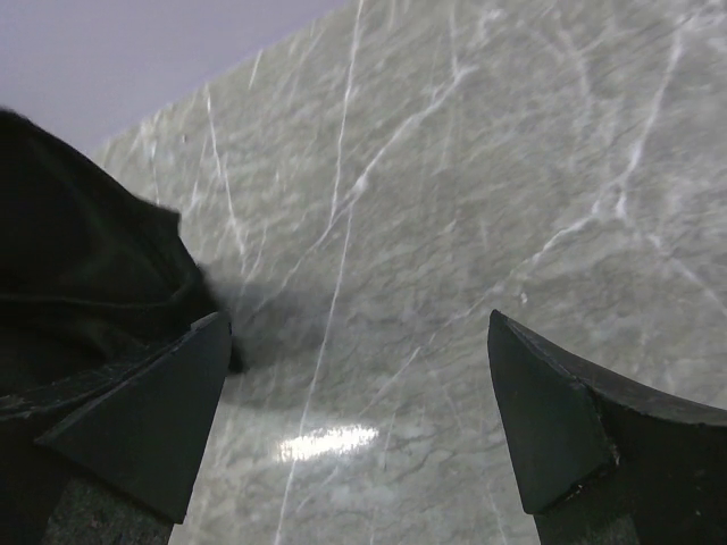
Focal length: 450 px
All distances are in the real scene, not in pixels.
How far are the spot at pixel x=348, y=154 and the spot at pixel x=205, y=338 from each other? Tell me briefly. About 33.8 centimeters.
How distant is the spot at pixel x=651, y=75 from the spot at pixel x=660, y=501? Answer in a sentence. My estimate is 36.7 centimeters.
Distance from the spot at pixel x=543, y=268 to the spot at pixel x=637, y=185? Tell me briefly. 8.6 centimeters or so.
depth from camera for the spot at pixel x=110, y=412
Tell me briefly. 8.3 centimeters.
Guess how far the spot at pixel x=348, y=154 is from the lens. Tell me briefly. About 43.8 centimeters.
what's the gap in depth from the spot at pixel x=660, y=501 to the spot at pixel x=205, y=338
Tell me briefly. Roughly 6.7 centimeters.
